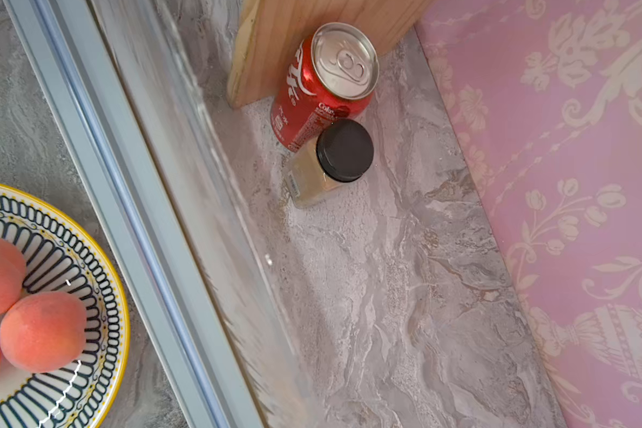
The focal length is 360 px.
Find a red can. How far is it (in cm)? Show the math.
Position in the image: (332, 71)
Endpoints: (287, 73), (364, 107)
Apparent span = sqrt((364 - 287)^2 + (107 - 73)^2) = 84 px
True span ≈ 6.3 cm
Distance from the camera = focal length * true span / apparent span = 360 * 6.3 / 84 = 27.0 cm
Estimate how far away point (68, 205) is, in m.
0.29
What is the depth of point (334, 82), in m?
0.26
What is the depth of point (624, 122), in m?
0.31
